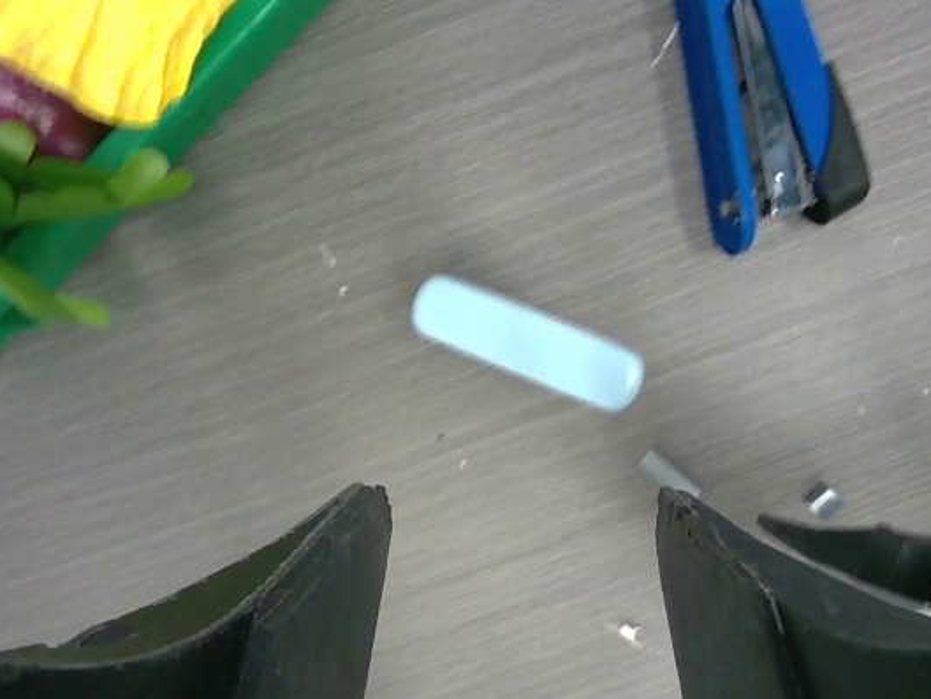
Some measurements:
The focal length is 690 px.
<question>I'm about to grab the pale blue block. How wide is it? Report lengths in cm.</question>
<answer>About 3.0 cm.</answer>
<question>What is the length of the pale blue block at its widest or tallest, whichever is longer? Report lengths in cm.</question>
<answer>About 10.4 cm.</answer>
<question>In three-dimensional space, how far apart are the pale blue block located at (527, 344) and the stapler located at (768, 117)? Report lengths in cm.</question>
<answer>About 14.7 cm.</answer>
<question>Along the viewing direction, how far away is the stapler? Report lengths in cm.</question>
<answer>About 30.3 cm.</answer>
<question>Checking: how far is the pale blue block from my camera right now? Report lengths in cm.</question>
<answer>About 29.3 cm.</answer>
